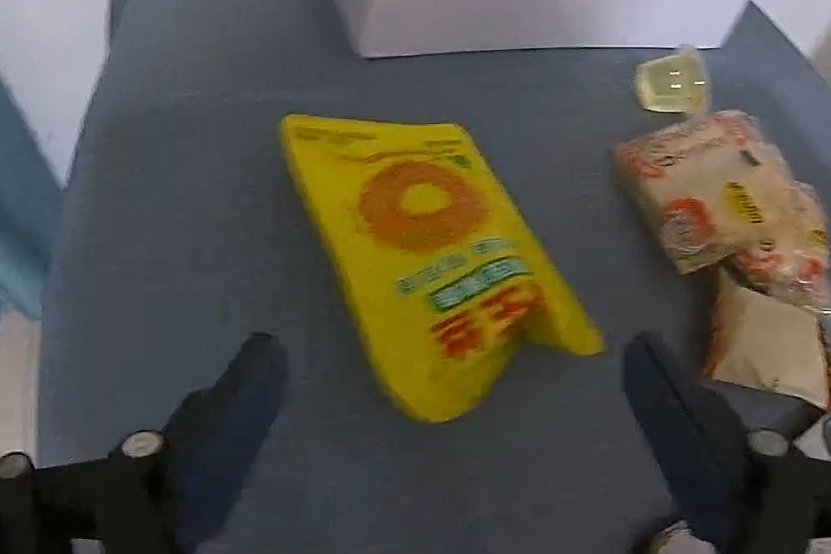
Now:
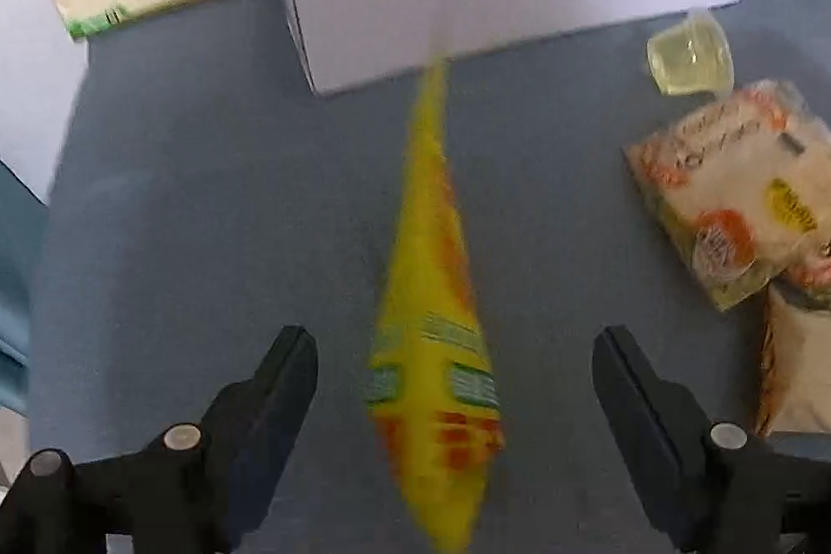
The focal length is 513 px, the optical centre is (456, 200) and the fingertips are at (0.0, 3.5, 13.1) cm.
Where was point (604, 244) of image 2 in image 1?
[591, 213]
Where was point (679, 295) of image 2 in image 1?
[649, 259]
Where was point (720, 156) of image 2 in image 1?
[690, 160]
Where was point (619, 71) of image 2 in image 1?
[613, 85]
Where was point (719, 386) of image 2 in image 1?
[677, 333]
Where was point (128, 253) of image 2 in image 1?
[170, 166]
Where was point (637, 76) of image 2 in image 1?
[627, 92]
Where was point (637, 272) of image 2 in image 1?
[616, 238]
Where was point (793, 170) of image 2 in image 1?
[749, 178]
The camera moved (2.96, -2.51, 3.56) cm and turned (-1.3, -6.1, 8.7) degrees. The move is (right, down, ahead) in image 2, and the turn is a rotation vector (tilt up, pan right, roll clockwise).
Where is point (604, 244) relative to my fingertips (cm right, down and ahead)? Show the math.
In image 1: (591, 213)
Lens distortion: small
With the camera's turn undone = (591, 213) rotated by (1.3, 6.1, -8.7) degrees = (651, 176)
Parallax in y = 176 - 244 = -68 px
Pixels from centre = 176 - 200 = -24 px
Depth = (focal length * move down - pixels from centre * move ahead) / parallax = (513 * (-2.51) - (-24) * 3.56) / (-68) = (-1287.63 - (-85.44)) / (-68) = -1202.19 / (-68) = 17.7 cm
Right of the camera ≈ 5.2 cm
Down from the camera ≈ 1.6 cm
Offset = (right, down, depth) - fingertips = (5.2, 1.6, 17.7) - (0.0, 3.5, 13.1) = (5.2, -1.9, 4.6) cm
If I closed now, would that point be between the fingertips? no
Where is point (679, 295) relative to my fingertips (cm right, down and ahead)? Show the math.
In image 1: (649, 259)
Lens distortion: too large to triangulate
Estimated depth ≈ 16.4 cm
Right of the camera ≈ 7.7 cm
Down from the camera ≈ 3.3 cm
Offset = (right, down, depth) - fingertips = (7.7, 3.3, 16.4) - (0.0, 3.5, 13.1) = (7.7, -0.2, 3.3) cm
If I closed now, would that point be between the fingertips? no
